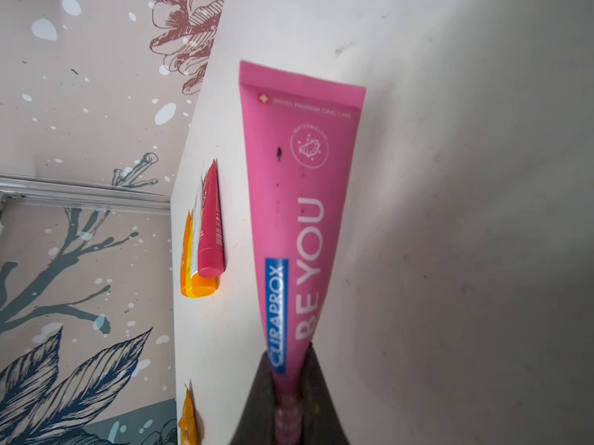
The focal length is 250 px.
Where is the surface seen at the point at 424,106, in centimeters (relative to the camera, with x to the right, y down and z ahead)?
(5.4, -4.6, 10.8)

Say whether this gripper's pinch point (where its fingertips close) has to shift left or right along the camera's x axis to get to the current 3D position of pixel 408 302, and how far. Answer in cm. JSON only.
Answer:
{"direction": "right", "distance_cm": 5.3}

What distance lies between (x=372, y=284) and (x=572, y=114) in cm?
8.8

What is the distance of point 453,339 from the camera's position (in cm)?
9.6

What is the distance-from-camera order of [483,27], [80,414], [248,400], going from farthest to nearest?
[80,414]
[483,27]
[248,400]

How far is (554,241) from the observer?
0.076 metres

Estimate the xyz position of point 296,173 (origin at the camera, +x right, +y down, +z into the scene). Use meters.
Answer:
(0.000, -0.014, 0.077)

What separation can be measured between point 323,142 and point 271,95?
0.070ft

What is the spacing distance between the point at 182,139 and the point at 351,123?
58.8 centimetres

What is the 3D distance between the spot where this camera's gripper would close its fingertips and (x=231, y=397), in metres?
0.211

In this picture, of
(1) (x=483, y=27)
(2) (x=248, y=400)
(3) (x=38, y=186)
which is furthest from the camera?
(3) (x=38, y=186)

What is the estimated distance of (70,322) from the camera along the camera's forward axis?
49.0 centimetres

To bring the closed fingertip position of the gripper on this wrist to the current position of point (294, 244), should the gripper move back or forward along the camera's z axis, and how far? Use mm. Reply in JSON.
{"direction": "back", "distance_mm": 20}

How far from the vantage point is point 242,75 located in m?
0.076

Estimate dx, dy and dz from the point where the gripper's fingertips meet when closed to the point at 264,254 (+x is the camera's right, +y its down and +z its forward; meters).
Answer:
(-0.005, -0.040, -0.020)

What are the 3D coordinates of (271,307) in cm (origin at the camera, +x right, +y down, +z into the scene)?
(-0.8, 2.4, 7.4)

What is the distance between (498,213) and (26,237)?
0.789 meters

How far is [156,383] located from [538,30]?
0.683 m

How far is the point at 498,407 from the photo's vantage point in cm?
8.5

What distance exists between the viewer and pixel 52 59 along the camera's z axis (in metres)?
0.399

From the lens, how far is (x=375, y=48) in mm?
131

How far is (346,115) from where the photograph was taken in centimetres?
8.6

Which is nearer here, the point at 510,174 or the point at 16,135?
the point at 510,174

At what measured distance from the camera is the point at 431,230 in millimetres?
104

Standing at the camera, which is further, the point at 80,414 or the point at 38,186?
the point at 38,186

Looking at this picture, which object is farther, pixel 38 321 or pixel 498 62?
pixel 38 321

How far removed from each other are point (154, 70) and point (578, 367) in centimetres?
59.6
